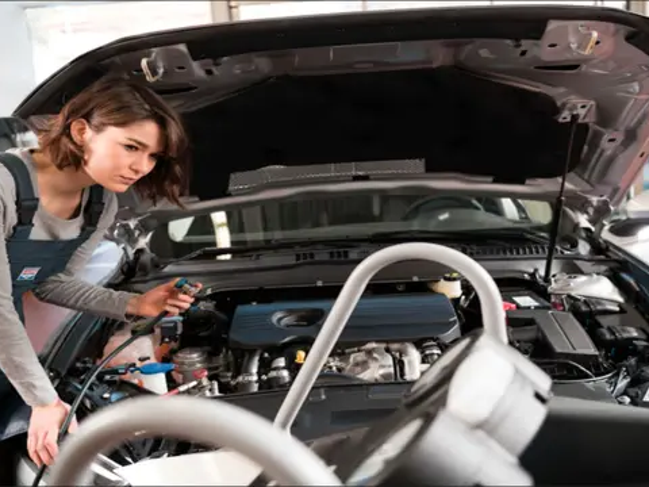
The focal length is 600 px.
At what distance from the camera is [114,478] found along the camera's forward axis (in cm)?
103

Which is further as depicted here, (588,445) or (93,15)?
(93,15)

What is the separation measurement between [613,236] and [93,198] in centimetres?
215

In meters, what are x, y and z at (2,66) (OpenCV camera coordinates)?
(-2.39, -1.31, 4.45)

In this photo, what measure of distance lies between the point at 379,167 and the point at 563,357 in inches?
30.7

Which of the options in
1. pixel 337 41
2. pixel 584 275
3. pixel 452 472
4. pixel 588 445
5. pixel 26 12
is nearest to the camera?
pixel 452 472

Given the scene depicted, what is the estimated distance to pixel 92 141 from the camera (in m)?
1.20

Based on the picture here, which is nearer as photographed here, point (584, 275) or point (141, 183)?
point (141, 183)

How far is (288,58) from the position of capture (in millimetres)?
1435

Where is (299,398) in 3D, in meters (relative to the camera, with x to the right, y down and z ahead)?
(-0.04, 0.25, 0.98)

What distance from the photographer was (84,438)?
0.55 m

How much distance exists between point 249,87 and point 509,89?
2.27 feet

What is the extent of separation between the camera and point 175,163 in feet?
4.47

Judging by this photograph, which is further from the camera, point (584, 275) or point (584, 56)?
point (584, 275)

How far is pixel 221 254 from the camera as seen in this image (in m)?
2.08

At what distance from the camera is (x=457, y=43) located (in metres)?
1.39

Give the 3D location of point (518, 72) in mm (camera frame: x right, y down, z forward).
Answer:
(492, -434, 1537)

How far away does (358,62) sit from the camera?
1.47 meters

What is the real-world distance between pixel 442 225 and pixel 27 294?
1355mm

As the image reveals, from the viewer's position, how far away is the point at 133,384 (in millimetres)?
1399

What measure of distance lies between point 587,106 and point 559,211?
0.38m

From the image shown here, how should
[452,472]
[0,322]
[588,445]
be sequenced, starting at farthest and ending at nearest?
[0,322] → [588,445] → [452,472]

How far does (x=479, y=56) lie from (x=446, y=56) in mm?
77
